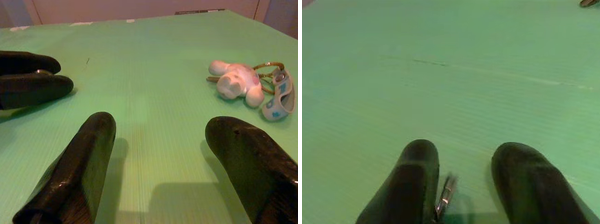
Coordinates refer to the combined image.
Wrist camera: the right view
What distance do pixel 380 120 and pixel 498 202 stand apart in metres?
0.089

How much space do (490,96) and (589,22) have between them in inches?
3.34

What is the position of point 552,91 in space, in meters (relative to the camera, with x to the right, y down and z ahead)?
(0.052, -0.010, 0.146)

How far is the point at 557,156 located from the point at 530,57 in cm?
7.4

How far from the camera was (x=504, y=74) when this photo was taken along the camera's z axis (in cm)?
16.5

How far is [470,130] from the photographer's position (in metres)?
0.141

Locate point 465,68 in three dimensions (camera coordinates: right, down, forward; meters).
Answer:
(0.009, -0.027, 0.180)

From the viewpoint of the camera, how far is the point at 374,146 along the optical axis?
151mm

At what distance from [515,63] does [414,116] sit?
0.068 m

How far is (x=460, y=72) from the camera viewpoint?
0.585 ft

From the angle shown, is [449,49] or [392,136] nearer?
[392,136]

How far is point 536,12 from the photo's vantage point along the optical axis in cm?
20.4

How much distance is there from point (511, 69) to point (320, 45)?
19.5 centimetres

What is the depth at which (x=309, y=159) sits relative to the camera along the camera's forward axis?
15.8 cm

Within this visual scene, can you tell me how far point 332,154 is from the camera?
6.11 inches

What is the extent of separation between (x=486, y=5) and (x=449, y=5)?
0.116 feet

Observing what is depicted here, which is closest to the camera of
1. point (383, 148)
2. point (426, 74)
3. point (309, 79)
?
point (383, 148)

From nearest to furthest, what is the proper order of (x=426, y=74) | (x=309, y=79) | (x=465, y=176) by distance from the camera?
1. (x=465, y=176)
2. (x=426, y=74)
3. (x=309, y=79)

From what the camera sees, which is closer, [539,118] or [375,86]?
[539,118]

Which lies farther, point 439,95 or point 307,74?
point 307,74

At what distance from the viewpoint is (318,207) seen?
0.130m

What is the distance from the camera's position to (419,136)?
147 mm

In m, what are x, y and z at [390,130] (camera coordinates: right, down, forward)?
(-0.033, 0.011, 0.156)
